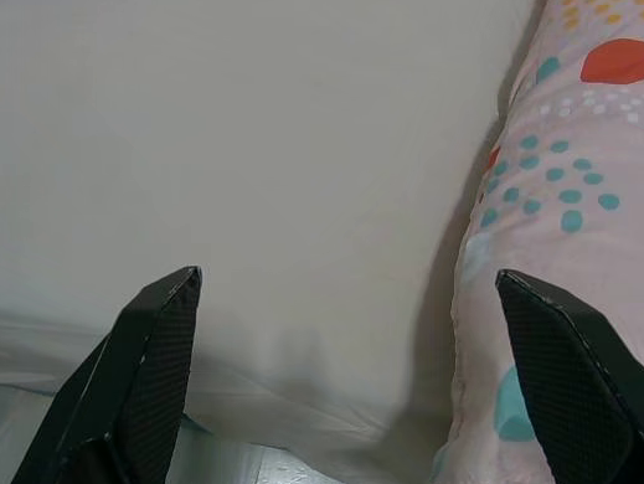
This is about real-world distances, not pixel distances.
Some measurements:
Prompt: Straight-line distance, pixel (614, 436) to pixel (300, 205)? No need to be exact. Don't use digits.
Response: Fourteen inches.

Prompt: Straight-line distance, pixel (370, 462) to pixel (602, 209)? No need to be exact. Don't use digits.
Response: Ten inches.

Prompt: Straight-line distance, pixel (125, 188) to pixel (86, 300)? No need to be exact. Don't use digits.
Response: Four inches.

Prompt: Check if pixel (125, 188) is closer to camera than pixel (602, 209). Reply YES or NO.
Response: NO.

Prompt: which of pixel (86, 300) and pixel (614, 436) does the camera see from farther away
Response: Pixel (86, 300).

Prompt: Tell me whether pixel (557, 451) is closer to the camera than pixel (300, 205). Reply YES or NO.
Response: YES.

Prompt: How far does the camera sit from pixel (370, 462)? No need to be exact. Don't use digits.
Response: Fifteen inches.

